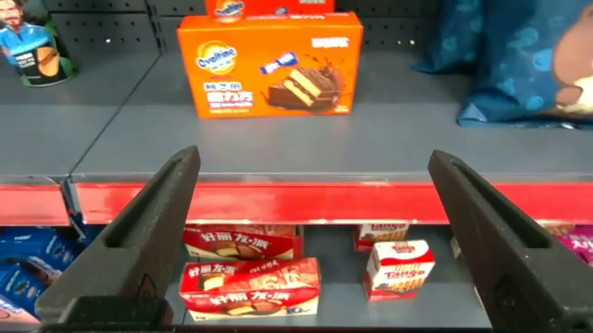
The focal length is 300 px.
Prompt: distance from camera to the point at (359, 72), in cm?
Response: About 44.9 cm.

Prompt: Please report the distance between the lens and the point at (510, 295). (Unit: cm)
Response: About 7.6 cm.

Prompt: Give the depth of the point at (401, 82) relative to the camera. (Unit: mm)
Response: About 427 mm.

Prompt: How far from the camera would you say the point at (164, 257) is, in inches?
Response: About 3.4 in.

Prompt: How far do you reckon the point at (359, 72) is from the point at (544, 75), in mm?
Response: About 221 mm.

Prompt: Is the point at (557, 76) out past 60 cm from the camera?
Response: Nope.

